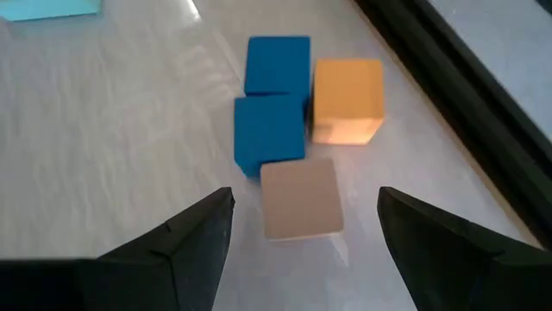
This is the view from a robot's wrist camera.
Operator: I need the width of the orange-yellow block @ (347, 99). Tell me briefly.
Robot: The orange-yellow block @ (347, 99) measures 2.8cm across.
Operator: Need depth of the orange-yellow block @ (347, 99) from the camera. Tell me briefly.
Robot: The estimated depth of the orange-yellow block @ (347, 99) from the camera is 11.4cm.
